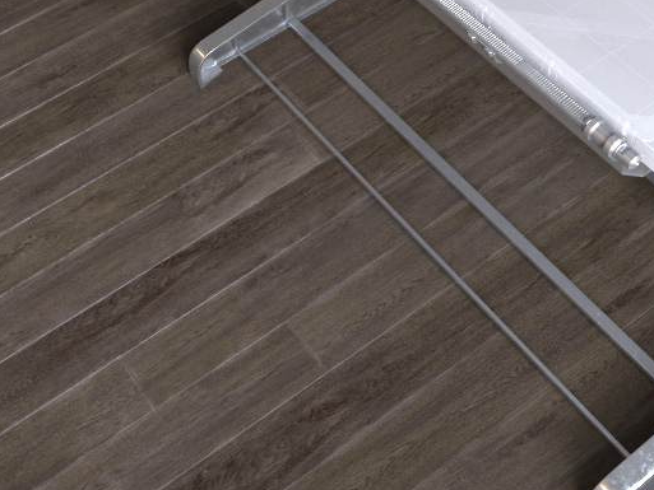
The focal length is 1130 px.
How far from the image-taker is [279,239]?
1.86 metres

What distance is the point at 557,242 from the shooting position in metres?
1.82

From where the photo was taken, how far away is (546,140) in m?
1.93

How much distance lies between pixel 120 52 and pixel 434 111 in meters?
0.62

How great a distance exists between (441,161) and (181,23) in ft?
2.01

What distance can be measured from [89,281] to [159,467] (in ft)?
1.15

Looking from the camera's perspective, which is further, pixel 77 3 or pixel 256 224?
pixel 77 3

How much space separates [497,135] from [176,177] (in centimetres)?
56

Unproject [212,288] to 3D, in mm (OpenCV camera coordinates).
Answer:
(-184, 68, 1825)

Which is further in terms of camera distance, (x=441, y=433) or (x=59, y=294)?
(x=59, y=294)

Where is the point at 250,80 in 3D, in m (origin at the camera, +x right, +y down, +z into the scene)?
(-0.14, -0.30, 2.07)

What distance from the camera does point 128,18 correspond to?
2.18 m

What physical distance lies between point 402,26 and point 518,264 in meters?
0.56

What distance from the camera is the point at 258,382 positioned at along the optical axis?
5.67 ft

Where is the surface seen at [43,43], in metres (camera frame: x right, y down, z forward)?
(-0.55, -0.39, 2.16)

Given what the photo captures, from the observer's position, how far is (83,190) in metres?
1.95

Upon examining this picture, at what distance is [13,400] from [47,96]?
2.01 ft

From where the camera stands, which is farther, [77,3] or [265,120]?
[77,3]

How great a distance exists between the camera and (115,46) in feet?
7.02

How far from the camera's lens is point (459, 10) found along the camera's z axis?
104 cm

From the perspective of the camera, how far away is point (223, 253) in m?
1.86

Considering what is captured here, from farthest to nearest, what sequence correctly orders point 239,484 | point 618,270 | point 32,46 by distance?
point 32,46
point 618,270
point 239,484

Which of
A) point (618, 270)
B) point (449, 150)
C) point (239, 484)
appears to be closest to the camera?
point (239, 484)
